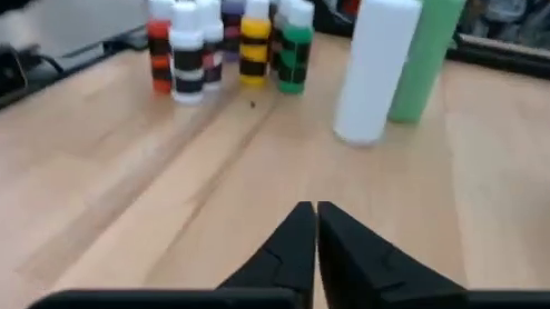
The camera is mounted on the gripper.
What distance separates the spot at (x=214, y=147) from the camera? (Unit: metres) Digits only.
0.329

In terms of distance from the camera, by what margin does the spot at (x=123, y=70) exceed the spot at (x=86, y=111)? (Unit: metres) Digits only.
0.082

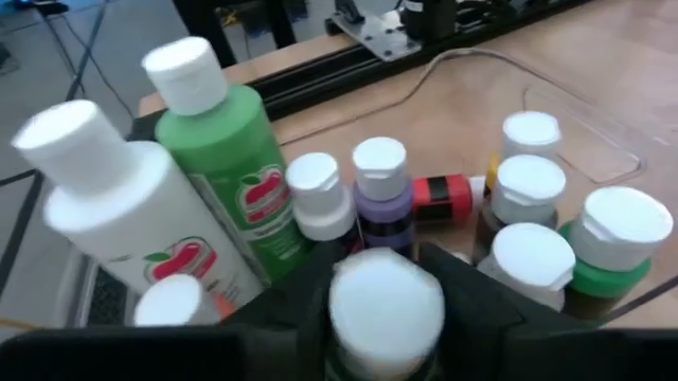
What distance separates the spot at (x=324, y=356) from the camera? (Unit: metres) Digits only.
0.084

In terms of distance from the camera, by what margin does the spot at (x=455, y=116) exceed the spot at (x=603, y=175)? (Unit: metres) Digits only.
0.074

